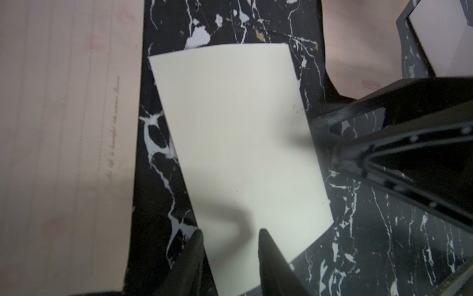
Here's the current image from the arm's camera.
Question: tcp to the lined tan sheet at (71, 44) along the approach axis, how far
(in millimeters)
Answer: 30

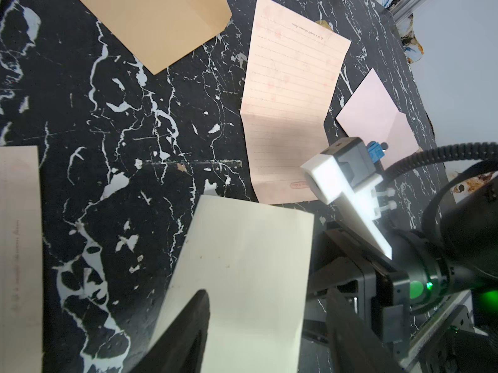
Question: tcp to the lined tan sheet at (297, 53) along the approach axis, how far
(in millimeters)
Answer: 208

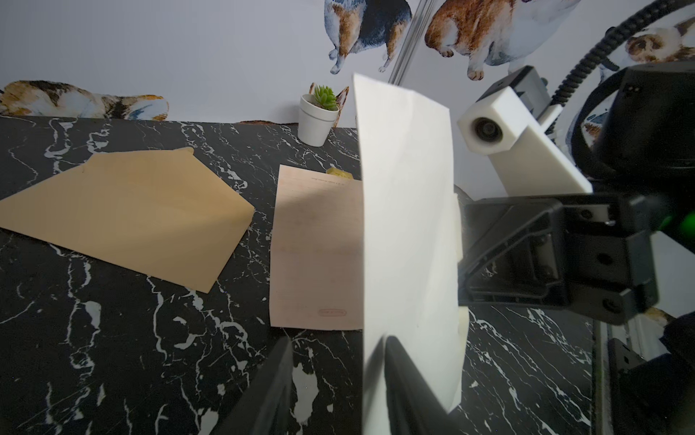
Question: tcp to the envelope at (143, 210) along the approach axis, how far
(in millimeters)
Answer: 191

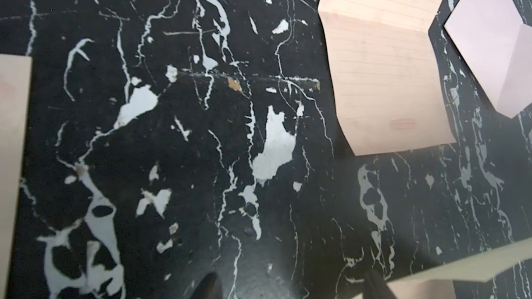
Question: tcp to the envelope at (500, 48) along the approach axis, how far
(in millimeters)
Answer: 313

